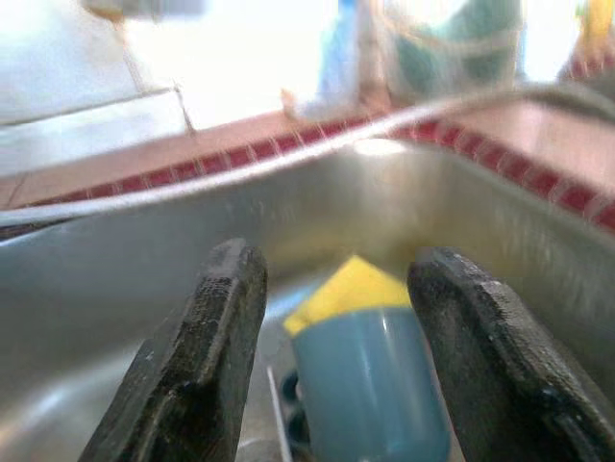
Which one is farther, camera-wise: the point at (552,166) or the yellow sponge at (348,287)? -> The yellow sponge at (348,287)
